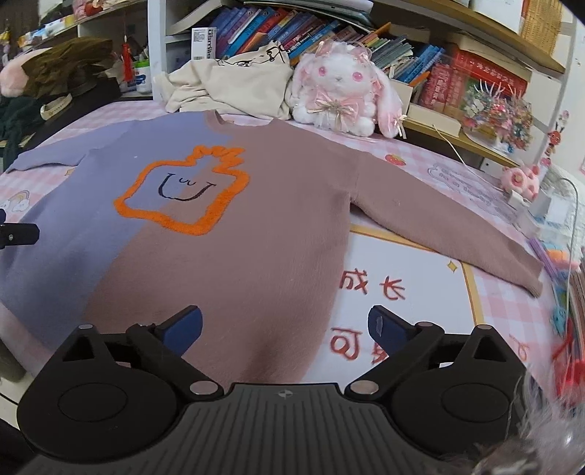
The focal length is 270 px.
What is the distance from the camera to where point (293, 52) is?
50.4cm

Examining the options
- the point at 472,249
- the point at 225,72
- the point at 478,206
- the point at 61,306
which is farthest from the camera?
the point at 225,72

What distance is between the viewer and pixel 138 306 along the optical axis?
0.620 ft

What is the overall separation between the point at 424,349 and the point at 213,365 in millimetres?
139

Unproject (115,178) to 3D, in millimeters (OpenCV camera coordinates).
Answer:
(-223, -87, 308)

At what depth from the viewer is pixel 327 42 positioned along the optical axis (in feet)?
1.25

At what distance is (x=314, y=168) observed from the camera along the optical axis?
34.8cm

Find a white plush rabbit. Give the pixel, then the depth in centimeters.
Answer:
(339, 91), 41.6 centimeters

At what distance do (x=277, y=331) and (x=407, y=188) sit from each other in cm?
26.6

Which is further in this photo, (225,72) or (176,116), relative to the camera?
(225,72)

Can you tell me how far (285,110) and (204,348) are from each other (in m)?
0.45

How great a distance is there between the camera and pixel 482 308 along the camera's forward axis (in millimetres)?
219

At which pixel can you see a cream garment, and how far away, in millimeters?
(233, 87), 495 millimeters

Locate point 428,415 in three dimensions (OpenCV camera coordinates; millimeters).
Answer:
(30, 36, 42)

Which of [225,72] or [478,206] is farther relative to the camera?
[225,72]

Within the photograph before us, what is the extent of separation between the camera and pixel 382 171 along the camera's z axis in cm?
35.7

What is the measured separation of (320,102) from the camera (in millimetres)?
444

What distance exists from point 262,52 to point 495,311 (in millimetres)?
635

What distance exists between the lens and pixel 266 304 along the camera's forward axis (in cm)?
20.3
